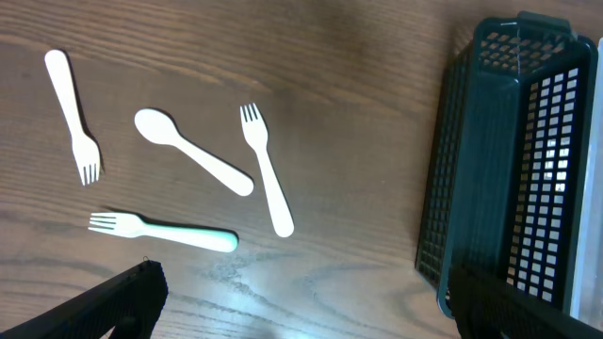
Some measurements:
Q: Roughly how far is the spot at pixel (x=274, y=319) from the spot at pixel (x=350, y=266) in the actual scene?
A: About 10.7 centimeters
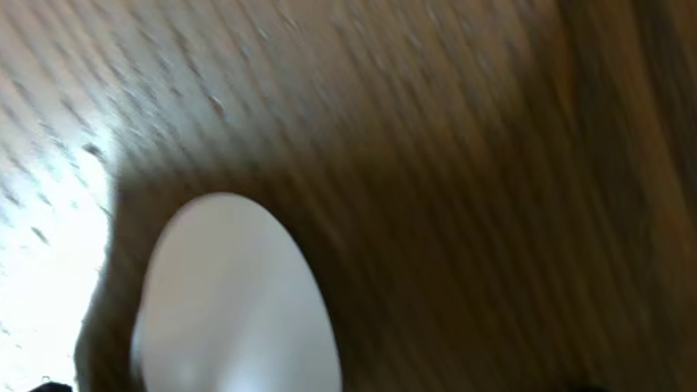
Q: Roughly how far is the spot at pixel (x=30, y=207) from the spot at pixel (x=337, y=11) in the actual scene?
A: About 6.0 centimeters
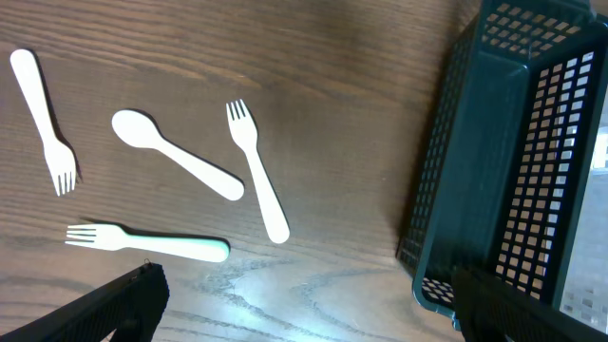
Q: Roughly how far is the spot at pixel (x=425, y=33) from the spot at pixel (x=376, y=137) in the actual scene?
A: About 13.6 centimeters
